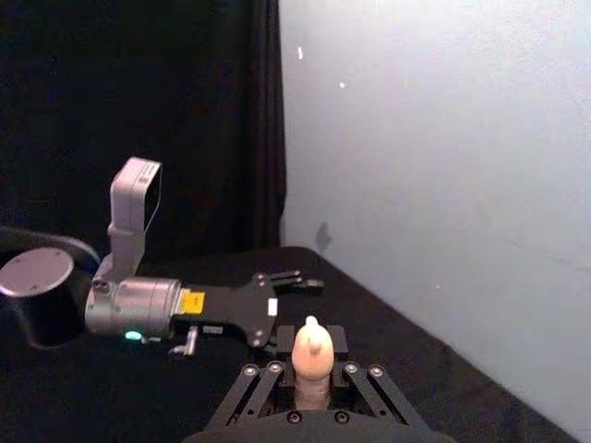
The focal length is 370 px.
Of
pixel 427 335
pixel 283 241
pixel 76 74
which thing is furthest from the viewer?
pixel 283 241

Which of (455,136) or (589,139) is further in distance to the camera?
(455,136)

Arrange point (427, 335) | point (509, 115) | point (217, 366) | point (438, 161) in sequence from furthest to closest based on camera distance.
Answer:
point (427, 335)
point (438, 161)
point (217, 366)
point (509, 115)

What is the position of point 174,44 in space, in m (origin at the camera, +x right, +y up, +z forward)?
(-0.279, 0.418, 0.851)

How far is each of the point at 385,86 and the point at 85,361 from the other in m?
0.590

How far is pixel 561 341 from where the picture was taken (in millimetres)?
383

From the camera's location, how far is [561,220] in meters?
0.370

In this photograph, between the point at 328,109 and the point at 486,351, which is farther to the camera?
the point at 328,109

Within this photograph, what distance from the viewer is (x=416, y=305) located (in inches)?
22.84

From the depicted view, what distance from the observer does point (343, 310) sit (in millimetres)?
609

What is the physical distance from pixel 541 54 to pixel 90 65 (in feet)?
2.743

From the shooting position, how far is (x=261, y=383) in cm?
12.2

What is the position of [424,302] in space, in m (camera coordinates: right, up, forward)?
(0.203, -0.125, 0.562)

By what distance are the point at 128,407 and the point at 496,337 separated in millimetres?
441

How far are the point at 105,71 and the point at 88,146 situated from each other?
6.77 inches

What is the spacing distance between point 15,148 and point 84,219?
20.1 cm

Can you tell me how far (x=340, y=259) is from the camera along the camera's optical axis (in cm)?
77.7

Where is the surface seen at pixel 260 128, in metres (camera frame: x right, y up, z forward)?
(-0.084, 0.240, 0.937)

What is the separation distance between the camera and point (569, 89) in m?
0.351

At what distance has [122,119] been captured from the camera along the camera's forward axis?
2.763 ft

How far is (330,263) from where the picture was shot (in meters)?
0.805

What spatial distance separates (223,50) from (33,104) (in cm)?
43.7

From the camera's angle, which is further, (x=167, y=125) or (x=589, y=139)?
(x=167, y=125)
